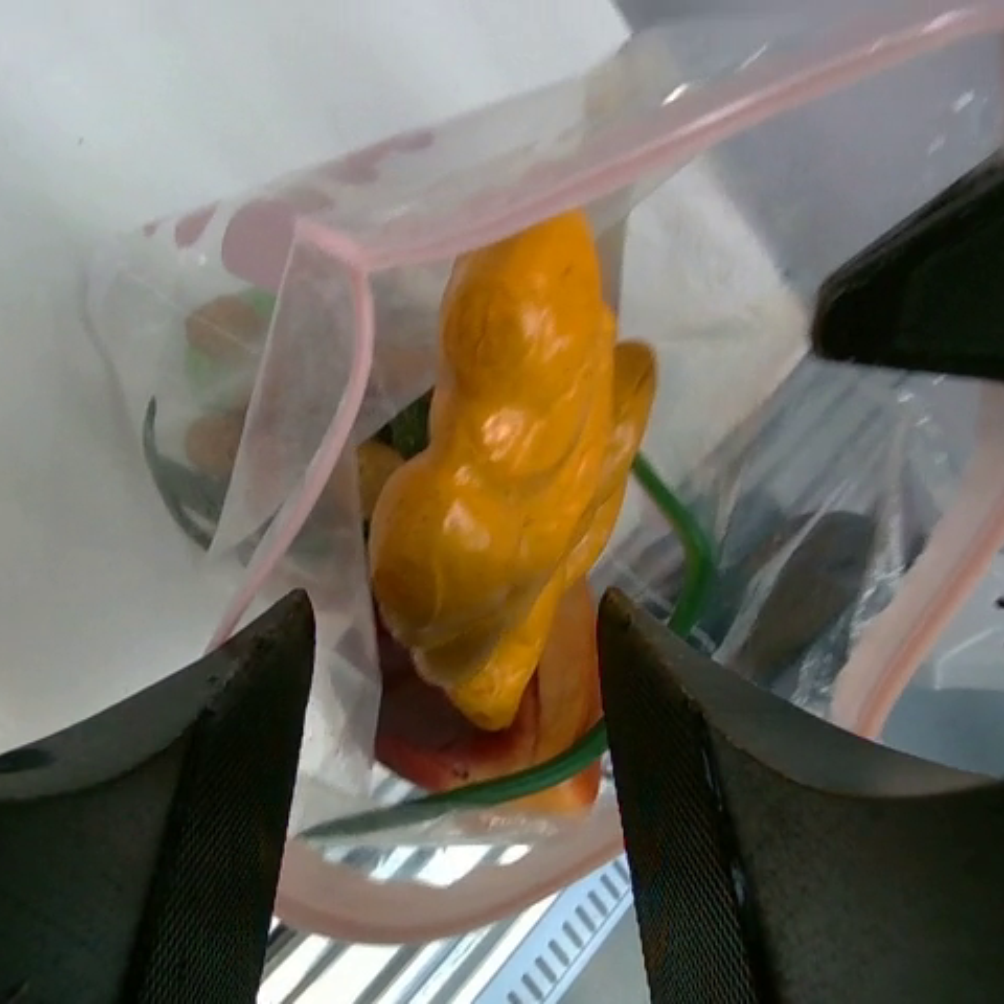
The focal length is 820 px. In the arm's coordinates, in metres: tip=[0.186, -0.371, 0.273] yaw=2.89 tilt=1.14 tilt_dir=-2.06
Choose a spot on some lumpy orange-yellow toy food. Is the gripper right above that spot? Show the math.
Lumpy orange-yellow toy food: at (509, 482)
Where the gripper would land: (443, 594)
Gap right in the picture ≈ -0.004 m
Gap up in the picture ≈ 0.015 m
Picture right, in the arm's axes = (cos(yaw), sin(yaw)) = (cos(2.89), sin(2.89)) = (-0.969, 0.249)
Picture up, in the arm's axes = (-sin(yaw), cos(yaw)) = (-0.249, -0.969)
Move = gap right × picture right + gap up × picture up = -0.004 × (-0.969, 0.249) + 0.015 × (-0.249, -0.969) = (0.000, -0.016) m
Goal = tip + move = (0.186, -0.371) + (0.000, -0.016) = (0.186, -0.387) m
Distance to move = √(0.000² + (-0.016)²) = 0.016 m
Lined up (within 0.02 m)? 0.016 < 0.02, so yes
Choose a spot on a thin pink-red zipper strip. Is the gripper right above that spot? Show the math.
Thin pink-red zipper strip: at (509, 218)
Where the gripper would land: (443, 594)
Gap right in the picture ≈ -0.011 m (measured in the arm's xy plane; from this camera angle, the point appears right of the landing spot)
Gap up in the picture ≈ 0.050 m
Picture right, in the arm's axes = (cos(yaw), sin(yaw)) = (cos(2.89), sin(2.89)) = (-0.969, 0.249)
Picture up, in the arm's axes = (-sin(yaw), cos(yaw)) = (-0.249, -0.969)
Move = gap right × picture right + gap up × picture up = -0.011 × (-0.969, 0.249) + 0.050 × (-0.249, -0.969) = (-0.002, -0.051) m
Goal = tip + move = (0.186, -0.371) + (-0.002, -0.051) = (0.184, -0.422) m
Distance to move = √((-0.002)² + (-0.051)²) = 0.051 m
Lined up (within 0.02 m)? 0.051 ≥ 0.02, so no
